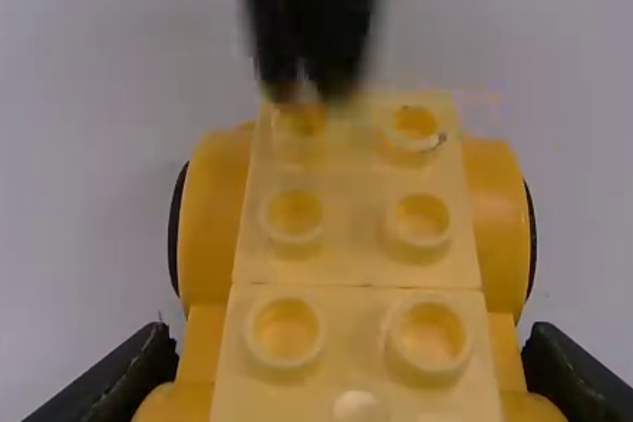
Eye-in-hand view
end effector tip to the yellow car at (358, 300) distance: 0.033 meters.
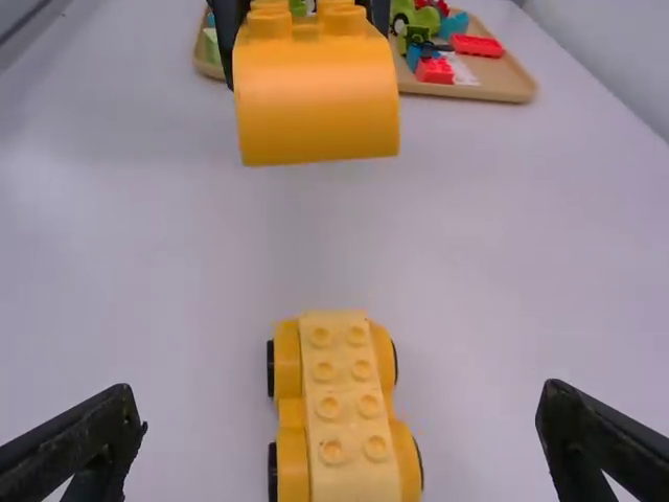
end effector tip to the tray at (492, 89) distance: 0.440 meters.
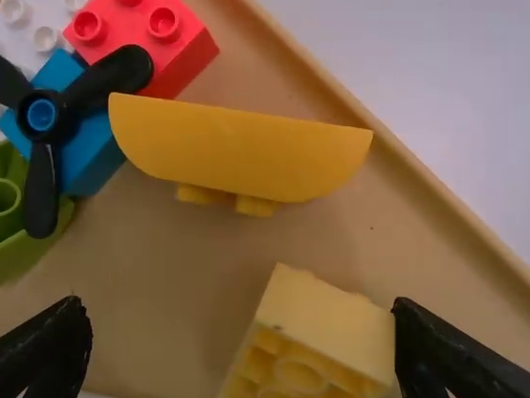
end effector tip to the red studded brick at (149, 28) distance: 0.081 meters.
